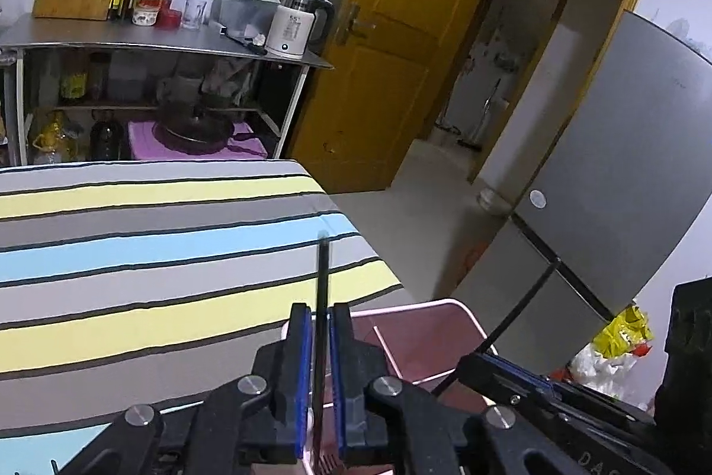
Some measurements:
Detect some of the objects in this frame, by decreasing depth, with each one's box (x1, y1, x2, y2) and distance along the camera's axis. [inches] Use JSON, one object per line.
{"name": "clear plastic container", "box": [168, 71, 204, 104], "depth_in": 53.4}
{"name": "dark glass bottle", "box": [89, 111, 124, 161], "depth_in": 50.8}
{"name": "black frying pan", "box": [153, 102, 256, 155], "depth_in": 49.8}
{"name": "clear plastic container", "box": [107, 52, 148, 102], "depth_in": 47.2}

